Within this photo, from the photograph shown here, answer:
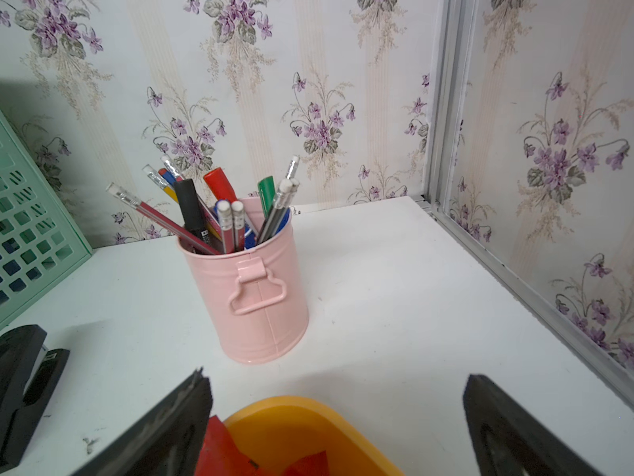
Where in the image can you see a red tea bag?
[222, 448]

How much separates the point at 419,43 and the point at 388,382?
447 mm

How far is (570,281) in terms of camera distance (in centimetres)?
28.8

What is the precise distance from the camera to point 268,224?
0.18m

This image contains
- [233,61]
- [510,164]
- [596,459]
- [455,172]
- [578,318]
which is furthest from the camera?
[455,172]

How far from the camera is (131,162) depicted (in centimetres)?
43.3

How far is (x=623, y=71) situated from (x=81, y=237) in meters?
0.67

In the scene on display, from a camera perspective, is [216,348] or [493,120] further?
[493,120]

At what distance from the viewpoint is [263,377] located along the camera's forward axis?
23.3 centimetres

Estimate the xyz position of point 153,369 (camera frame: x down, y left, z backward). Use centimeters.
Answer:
(11.2, 14.9, -25.3)

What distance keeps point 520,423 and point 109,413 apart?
0.28 metres

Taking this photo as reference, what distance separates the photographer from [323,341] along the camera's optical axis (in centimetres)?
25.6

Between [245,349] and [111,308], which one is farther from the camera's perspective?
[111,308]

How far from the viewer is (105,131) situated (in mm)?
411

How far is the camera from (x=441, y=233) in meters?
0.38

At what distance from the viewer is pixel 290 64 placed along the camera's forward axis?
0.40m

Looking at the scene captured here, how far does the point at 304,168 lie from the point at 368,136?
12.3cm

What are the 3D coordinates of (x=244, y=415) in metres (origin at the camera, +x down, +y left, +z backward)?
(0.090, 0.039, -0.148)
